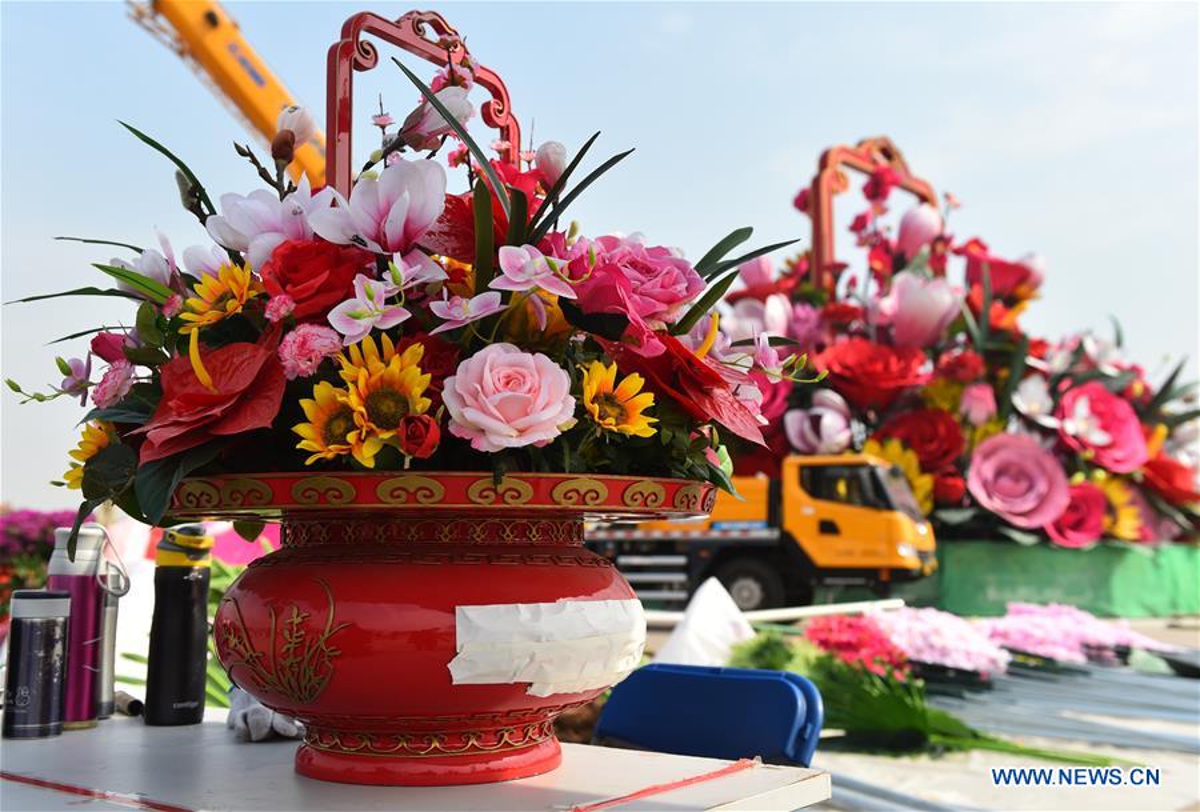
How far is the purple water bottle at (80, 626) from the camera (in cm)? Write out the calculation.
Edge pixels: (81, 527), (80, 727)
True size across the line of sight ≈ 25.6 cm
Size in the image = sqrt((81 - 80)^2 + (727 - 527)^2) = 200 px
Focal length ≈ 1040 px
Depth = focal length * true size / size in the image = 1040 * 25.6 / 200 = 133.1 cm
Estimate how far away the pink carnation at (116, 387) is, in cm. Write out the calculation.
Edge pixels: (129, 362), (98, 408)
True size across the line of sight ≈ 5.1 cm
Size in the image = sqrt((129 - 98)^2 + (408 - 362)^2) = 55 px
Depth = focal length * true size / size in the image = 1040 * 5.1 / 55 = 96.4 cm
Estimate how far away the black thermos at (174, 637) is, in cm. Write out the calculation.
Edge pixels: (188, 525), (173, 726)
True size across the line of sight ≈ 26.1 cm
Size in the image = sqrt((188 - 173)^2 + (726 - 525)^2) = 202 px
Depth = focal length * true size / size in the image = 1040 * 26.1 / 202 = 134.4 cm
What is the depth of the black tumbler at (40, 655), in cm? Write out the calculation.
Edge pixels: (41, 590), (31, 738)
True size across the line of sight ≈ 17.8 cm
Size in the image = sqrt((41 - 31)^2 + (738 - 590)^2) = 148 px
Depth = focal length * true size / size in the image = 1040 * 17.8 / 148 = 125.1 cm
